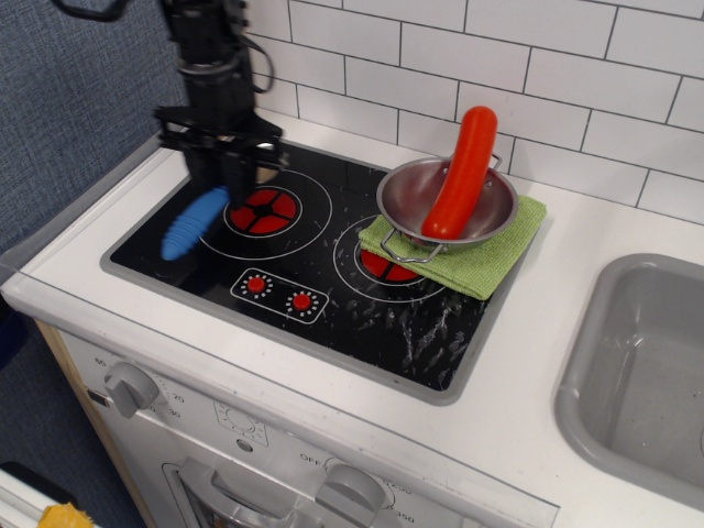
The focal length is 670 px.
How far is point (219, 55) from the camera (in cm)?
42.5
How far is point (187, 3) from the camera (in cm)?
42.0
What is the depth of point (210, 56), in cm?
42.6
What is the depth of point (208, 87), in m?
0.438
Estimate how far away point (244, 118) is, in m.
0.468
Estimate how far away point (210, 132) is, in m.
0.458
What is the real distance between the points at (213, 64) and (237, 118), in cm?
4.5
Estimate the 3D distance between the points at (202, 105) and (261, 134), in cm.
4.4
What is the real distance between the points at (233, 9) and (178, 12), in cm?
3.4
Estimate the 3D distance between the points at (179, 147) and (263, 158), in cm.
7.0
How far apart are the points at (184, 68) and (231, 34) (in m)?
0.037
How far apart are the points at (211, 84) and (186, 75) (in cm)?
1.7
